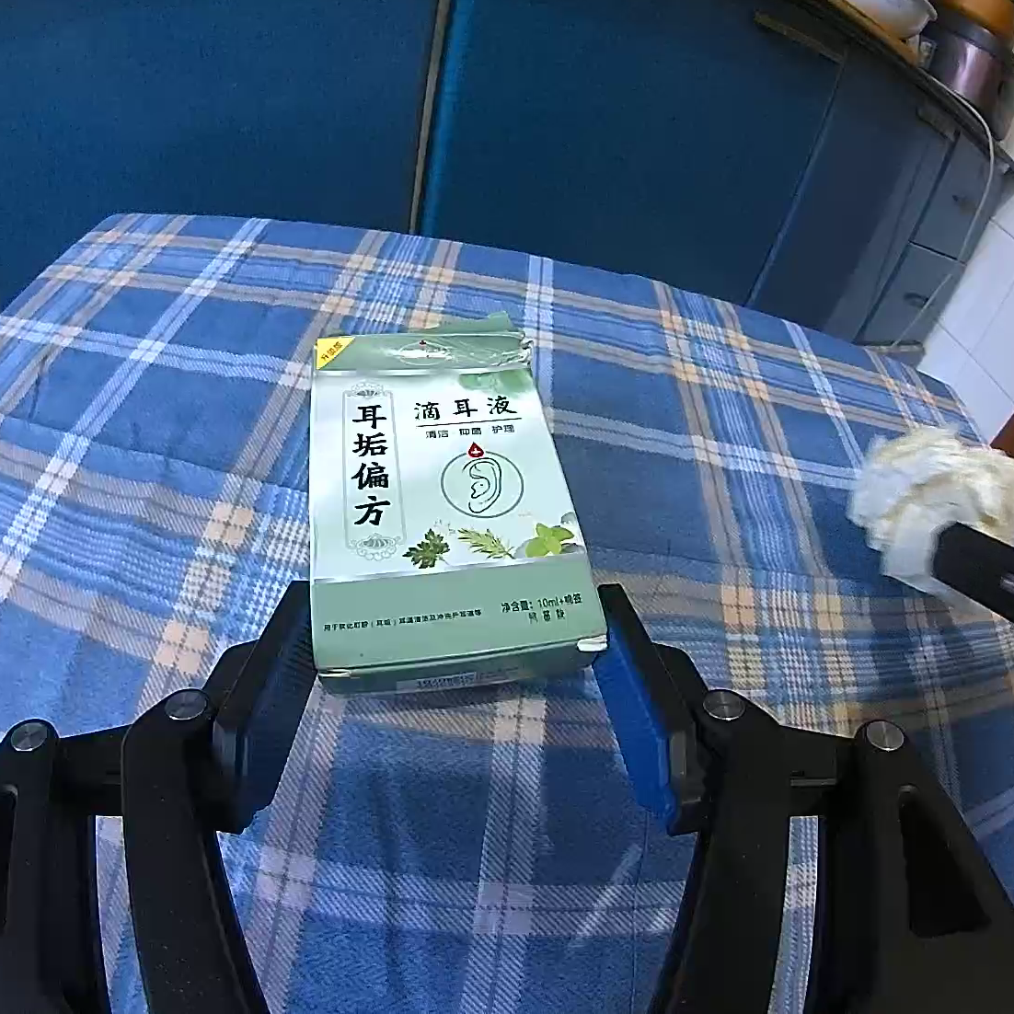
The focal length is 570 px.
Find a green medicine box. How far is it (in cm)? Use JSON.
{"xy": [441, 504], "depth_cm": 11.7}
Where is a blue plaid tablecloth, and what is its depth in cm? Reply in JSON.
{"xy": [105, 481], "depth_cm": 15.2}
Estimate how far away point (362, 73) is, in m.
0.34
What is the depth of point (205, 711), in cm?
7.3
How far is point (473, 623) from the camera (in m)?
0.10
